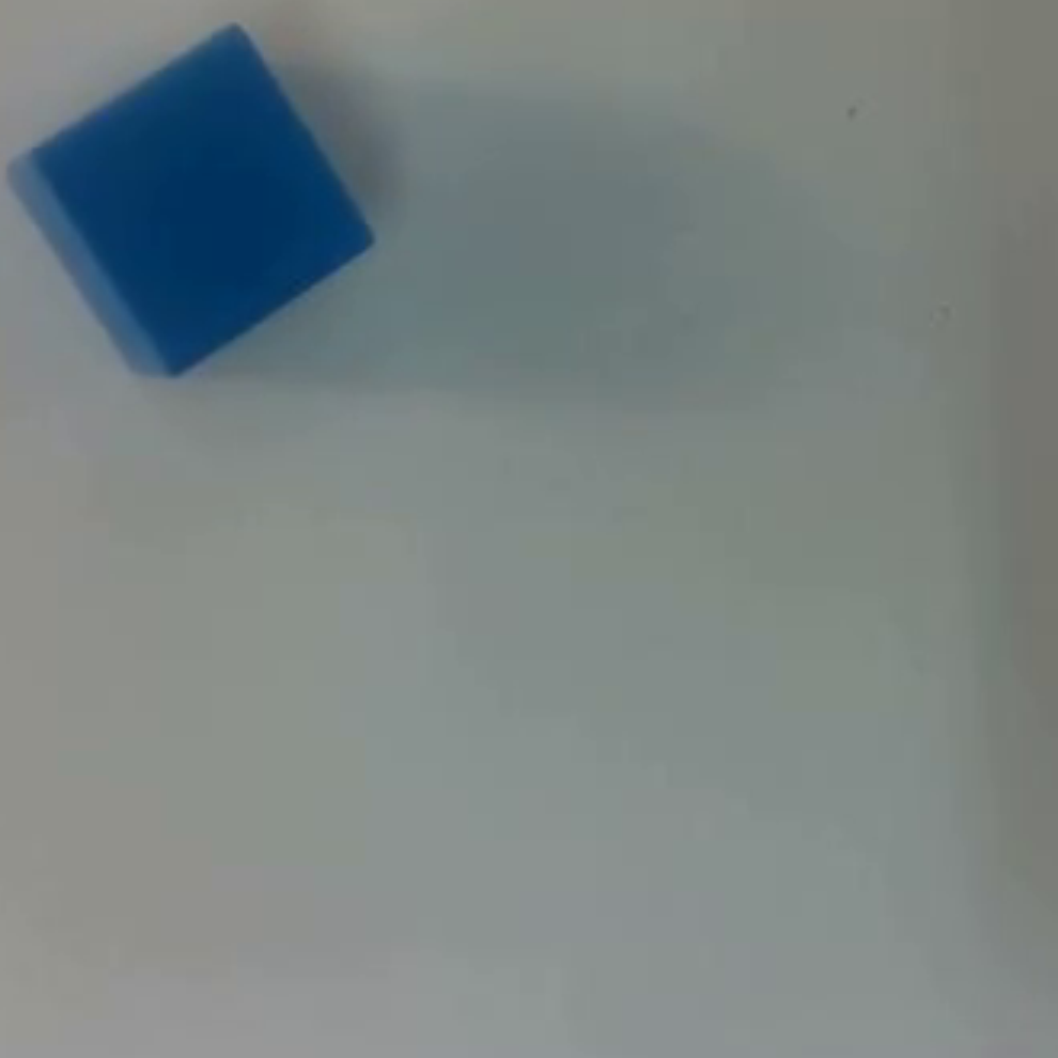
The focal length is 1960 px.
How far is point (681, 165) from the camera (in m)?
0.286
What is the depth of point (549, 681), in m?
0.287
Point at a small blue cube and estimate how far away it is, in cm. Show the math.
Pixel: (190, 203)
Endpoints: (75, 281), (309, 128)
Size in pixels = √((309 - 75)² + (281 - 128)²) = 280 px
True size ≈ 3.5 cm
Depth = focal length × true size / size in pixels = 1960 × 3.5 / 280 = 24.5 cm
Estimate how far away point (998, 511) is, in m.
0.312
